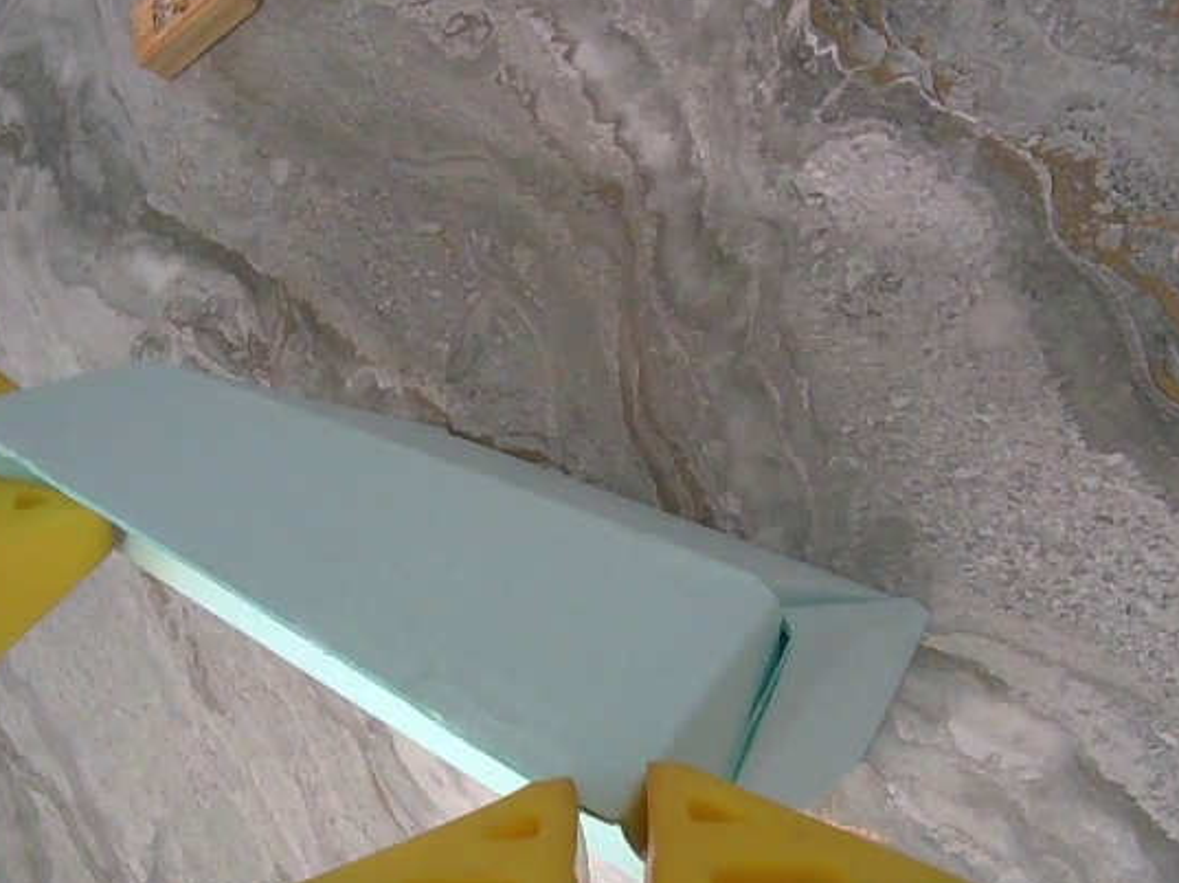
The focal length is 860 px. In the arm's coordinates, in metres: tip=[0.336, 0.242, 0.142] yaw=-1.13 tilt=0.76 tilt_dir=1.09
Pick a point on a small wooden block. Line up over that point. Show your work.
Small wooden block: at (196, 3)
Where the gripper would land: (748, 760)
Gap right in the picture ≈ -0.243 m
Gap up in the picture ≈ 0.263 m
Picture right, in the arm's axes = (cos(yaw), sin(yaw)) = (cos(-1.13), sin(-1.13)) = (0.427, -0.904)
Picture up, in the arm's axes = (-sin(yaw), cos(yaw)) = (0.904, 0.427)
Move = gap right × picture right + gap up × picture up = -0.243 × (0.427, -0.904) + 0.263 × (0.904, 0.427) = (0.134, 0.332) m
Goal = tip + move = (0.336, 0.242) + (0.134, 0.332) = (0.470, 0.574) m
Length of the move = √(0.134² + 0.332²) = 0.358 m
Lined up before moving (within 0.02 m)? 0.358 ≥ 0.02, so no
